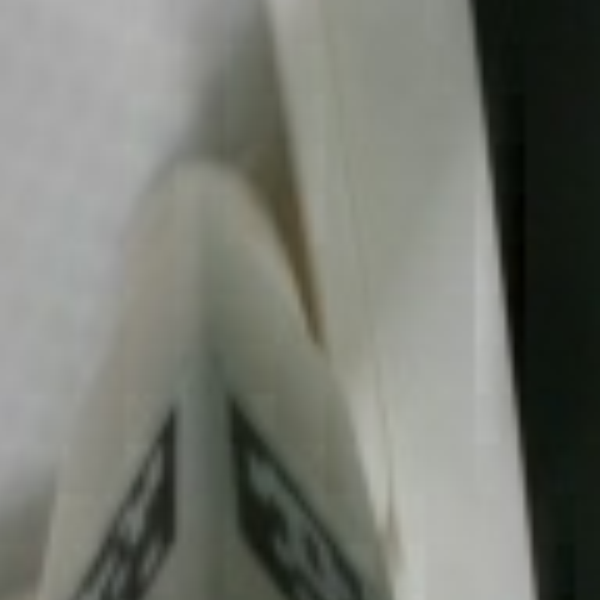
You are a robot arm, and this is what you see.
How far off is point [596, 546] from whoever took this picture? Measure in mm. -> around 197mm
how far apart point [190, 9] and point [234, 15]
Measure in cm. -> around 0.7cm
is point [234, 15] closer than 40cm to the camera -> yes
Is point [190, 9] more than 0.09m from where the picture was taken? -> yes
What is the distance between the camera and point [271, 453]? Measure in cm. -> around 10.8cm
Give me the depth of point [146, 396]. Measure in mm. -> around 117mm
